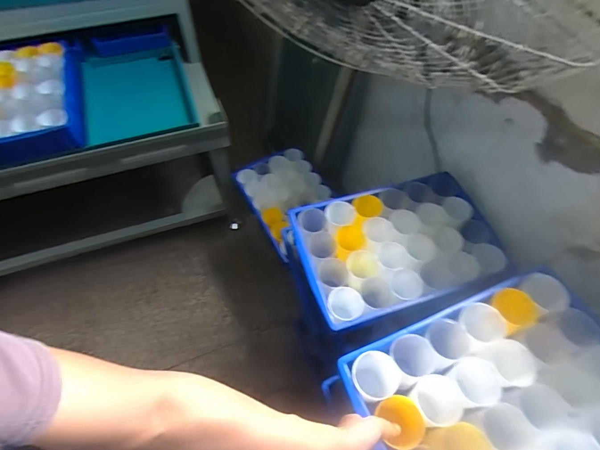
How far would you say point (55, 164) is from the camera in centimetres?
95.1

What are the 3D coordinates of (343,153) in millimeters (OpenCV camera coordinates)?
(160, -265, 1278)

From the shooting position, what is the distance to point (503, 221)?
2.475 ft

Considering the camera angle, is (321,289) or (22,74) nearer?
(321,289)

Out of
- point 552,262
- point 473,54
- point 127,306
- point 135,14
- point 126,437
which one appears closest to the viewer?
point 126,437

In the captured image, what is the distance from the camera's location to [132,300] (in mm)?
1351

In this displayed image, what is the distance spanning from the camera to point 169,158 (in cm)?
111.3

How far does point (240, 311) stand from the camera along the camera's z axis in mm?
1375

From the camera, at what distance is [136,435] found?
11.56 inches

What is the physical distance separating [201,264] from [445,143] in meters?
1.061

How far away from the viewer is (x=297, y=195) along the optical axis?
3.956 feet

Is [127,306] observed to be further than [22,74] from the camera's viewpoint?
Yes

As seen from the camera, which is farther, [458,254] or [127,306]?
[127,306]

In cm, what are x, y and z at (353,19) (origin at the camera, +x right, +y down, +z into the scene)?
(7.9, -30.3, 51.1)

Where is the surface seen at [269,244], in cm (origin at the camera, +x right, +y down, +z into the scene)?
(-12.6, 7.9, 140.7)

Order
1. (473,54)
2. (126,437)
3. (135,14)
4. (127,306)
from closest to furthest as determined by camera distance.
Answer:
(126,437), (473,54), (135,14), (127,306)

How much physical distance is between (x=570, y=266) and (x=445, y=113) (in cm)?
40.7

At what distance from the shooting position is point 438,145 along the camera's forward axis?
0.868 m

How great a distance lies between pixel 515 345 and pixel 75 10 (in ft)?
4.808

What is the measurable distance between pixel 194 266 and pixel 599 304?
4.303ft

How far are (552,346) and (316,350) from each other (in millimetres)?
843

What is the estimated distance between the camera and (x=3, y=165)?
35.20 inches

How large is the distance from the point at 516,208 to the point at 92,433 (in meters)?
0.779
